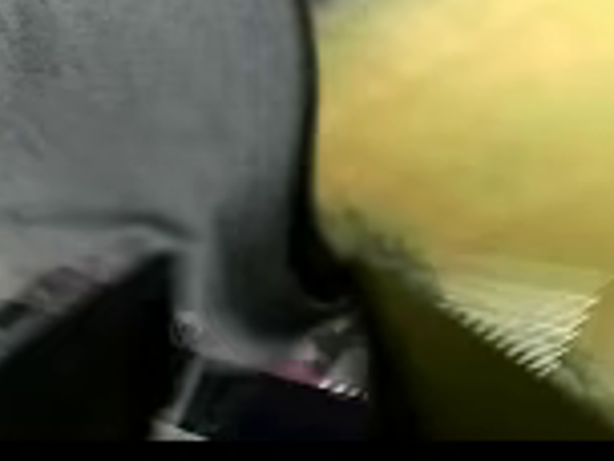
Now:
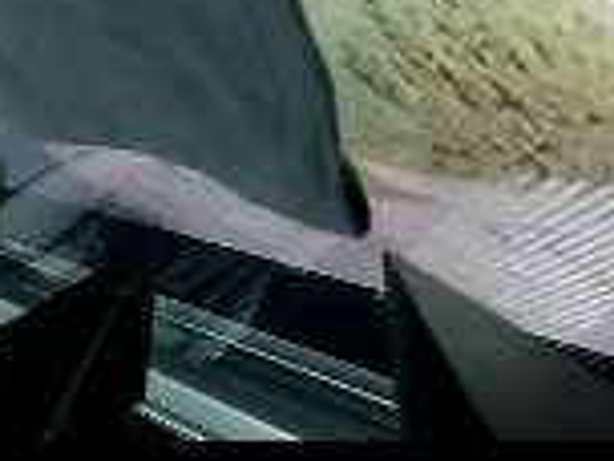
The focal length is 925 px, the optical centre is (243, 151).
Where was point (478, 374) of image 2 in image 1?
on the gripper
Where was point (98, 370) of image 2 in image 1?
on the gripper
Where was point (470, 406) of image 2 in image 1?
on the gripper
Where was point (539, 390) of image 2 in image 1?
on the gripper
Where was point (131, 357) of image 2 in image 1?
on the gripper
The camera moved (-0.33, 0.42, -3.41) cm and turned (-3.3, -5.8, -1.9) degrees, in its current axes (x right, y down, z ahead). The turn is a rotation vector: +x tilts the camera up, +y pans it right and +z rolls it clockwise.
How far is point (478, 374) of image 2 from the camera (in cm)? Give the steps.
In image 1: it moves with the camera, so can't triangulate
Depth by eye ~ 11.4 cm
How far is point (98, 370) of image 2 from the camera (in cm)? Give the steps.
In image 1: it moves with the camera, so can't triangulate
Depth by eye ~ 13.1 cm
